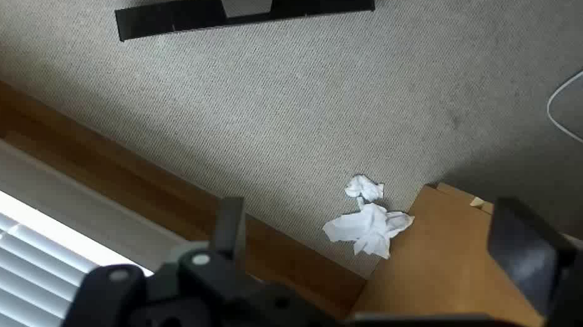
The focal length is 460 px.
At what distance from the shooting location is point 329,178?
4.154 feet

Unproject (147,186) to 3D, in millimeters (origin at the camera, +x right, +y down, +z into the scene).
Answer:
(-394, 62, 1237)

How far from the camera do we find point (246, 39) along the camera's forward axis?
1196 millimetres

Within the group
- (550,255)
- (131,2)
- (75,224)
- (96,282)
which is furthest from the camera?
(131,2)

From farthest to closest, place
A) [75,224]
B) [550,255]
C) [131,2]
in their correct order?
[131,2], [75,224], [550,255]

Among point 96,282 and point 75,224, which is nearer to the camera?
point 96,282

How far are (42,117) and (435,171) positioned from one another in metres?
1.072

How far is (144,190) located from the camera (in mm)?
1238

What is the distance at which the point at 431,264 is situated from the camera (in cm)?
105.6

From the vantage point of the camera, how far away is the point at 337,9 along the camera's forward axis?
115.4cm

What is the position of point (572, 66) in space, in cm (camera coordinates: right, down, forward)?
(76.5, -26.4, 127.1)

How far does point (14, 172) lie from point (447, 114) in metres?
1.110

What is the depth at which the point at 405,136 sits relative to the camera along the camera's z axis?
4.145 feet

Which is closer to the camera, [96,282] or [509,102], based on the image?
[96,282]

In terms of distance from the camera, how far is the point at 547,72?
4.161 feet

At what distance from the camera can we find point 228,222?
0.448ft

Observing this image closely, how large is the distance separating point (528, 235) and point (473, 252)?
0.874 meters

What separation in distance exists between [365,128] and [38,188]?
83.2 centimetres

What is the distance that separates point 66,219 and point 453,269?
0.838 meters

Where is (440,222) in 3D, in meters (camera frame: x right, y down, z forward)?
(0.357, 0.143, 1.107)

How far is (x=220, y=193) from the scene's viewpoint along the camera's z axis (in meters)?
1.254

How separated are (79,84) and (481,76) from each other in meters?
1.071

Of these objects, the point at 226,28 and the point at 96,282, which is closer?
the point at 96,282
